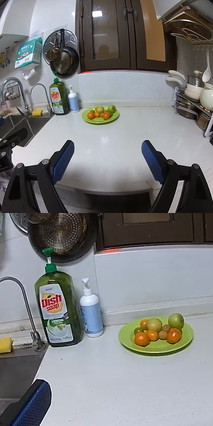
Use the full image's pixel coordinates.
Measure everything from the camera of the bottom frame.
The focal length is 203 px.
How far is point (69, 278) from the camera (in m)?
0.553
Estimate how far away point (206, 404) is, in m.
0.349
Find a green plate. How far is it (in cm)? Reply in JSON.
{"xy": [183, 343], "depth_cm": 53.4}
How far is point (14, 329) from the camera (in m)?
0.670
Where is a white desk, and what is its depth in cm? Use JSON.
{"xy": [137, 396], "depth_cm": 39.3}
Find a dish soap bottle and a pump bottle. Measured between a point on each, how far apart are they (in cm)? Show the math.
Dish soap bottle: pixel (59, 311), depth: about 54.4 cm
Pump bottle: pixel (91, 314), depth: about 60.0 cm
Offset across the image: about 8.4 cm
Depth offset = 60.0 - 54.4 = 5.6 cm
Total distance = sqrt(offset across the image^2 + depth offset^2) = sqrt(8.4^2 + 5.6^2) = 10.1 cm
